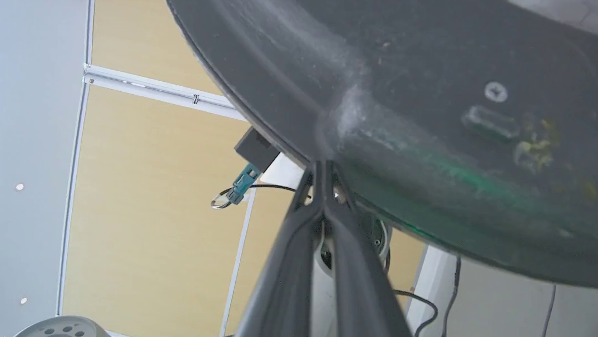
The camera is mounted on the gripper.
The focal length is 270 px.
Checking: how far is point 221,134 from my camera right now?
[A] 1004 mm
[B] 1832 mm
[A]
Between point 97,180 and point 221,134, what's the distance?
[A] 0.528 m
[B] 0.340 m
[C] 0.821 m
[A]
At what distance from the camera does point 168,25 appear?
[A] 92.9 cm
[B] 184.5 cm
[A]
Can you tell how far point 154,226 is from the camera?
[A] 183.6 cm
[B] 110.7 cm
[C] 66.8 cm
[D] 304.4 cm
[B]
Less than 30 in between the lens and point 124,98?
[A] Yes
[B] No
[B]
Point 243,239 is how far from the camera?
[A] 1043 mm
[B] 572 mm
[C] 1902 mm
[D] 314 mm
[A]
